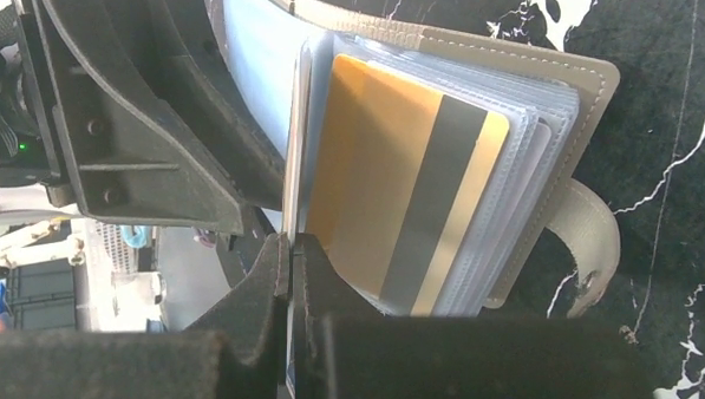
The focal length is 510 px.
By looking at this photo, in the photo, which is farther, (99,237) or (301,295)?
(99,237)

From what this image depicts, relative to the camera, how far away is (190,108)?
0.200m

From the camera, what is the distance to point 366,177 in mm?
157

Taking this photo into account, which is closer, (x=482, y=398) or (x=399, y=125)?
(x=482, y=398)

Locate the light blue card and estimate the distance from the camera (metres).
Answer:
[254, 41], 0.177 metres

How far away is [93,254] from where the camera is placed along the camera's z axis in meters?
1.085

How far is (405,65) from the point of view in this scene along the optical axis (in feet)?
0.482

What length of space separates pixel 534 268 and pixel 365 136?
0.093 metres

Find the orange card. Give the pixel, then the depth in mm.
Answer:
(366,161), 155 mm

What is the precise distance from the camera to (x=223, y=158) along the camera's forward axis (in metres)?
0.197

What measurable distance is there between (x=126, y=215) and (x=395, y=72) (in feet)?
0.404

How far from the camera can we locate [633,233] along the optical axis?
0.549ft

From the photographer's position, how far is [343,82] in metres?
0.148

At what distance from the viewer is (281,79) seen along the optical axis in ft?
0.567

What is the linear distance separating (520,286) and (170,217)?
139mm

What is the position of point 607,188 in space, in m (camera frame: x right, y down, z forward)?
(0.082, -0.004, 0.173)

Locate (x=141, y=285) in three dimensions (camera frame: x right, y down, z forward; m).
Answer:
(-0.441, 0.179, 1.035)

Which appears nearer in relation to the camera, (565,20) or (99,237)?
(565,20)

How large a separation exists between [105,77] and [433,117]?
4.68 inches
